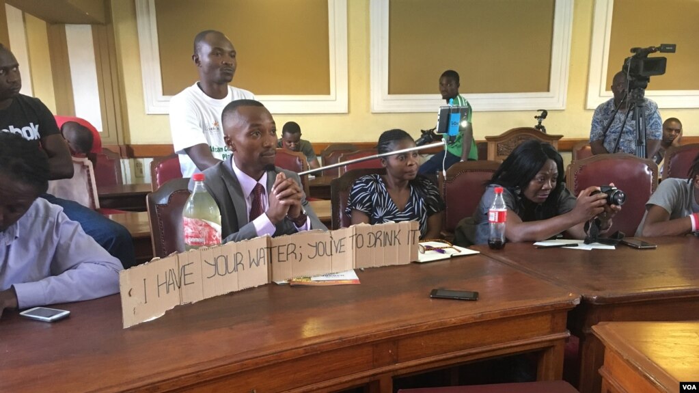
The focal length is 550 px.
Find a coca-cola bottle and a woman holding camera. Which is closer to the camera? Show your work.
Coca-cola bottle: pixel (201, 217), depth ≈ 218.7 cm
Woman holding camera: pixel (536, 200), depth ≈ 259.5 cm
Depths: 218.7 < 259.5
Answer: coca-cola bottle
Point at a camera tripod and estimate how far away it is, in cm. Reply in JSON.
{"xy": [637, 119], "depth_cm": 394.1}
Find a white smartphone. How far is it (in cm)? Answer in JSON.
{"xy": [44, 314], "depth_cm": 159.8}
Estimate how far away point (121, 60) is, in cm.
552.8
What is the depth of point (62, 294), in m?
1.680
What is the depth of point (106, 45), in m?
5.421
